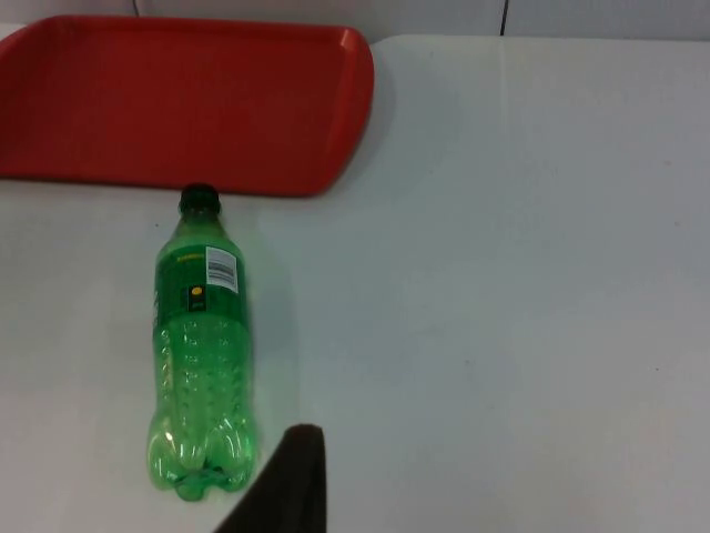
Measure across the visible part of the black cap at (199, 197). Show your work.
Actual span ≈ 2.8 cm
Endpoints: (181, 197), (219, 199)
Apparent span = √((219 − 181)² + (199 − 197)²) = 38 px
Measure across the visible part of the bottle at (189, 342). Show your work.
Actual span ≈ 5.9 cm
Endpoints: (153, 342), (250, 342)
Apparent span = 250 − 153 = 97 px
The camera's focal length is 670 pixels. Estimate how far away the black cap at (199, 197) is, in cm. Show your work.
Distance from the camera = focal length × actual span / apparent span = 670 × 2.8 / 38 = 49.4 cm
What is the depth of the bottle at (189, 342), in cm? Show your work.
Distance from the camera = focal length × actual span / apparent span = 670 × 5.9 / 97 = 40.8 cm
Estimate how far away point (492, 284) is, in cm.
50.9
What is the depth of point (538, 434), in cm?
42.9
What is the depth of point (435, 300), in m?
0.500
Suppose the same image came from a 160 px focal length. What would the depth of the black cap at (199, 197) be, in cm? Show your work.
Distance from the camera = focal length × actual span / apparent span = 160 × 2.8 / 38 = 11.8 cm
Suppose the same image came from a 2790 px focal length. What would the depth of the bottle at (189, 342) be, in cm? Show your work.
Distance from the camera = focal length × actual span / apparent span = 2790 × 5.9 / 97 = 169.7 cm
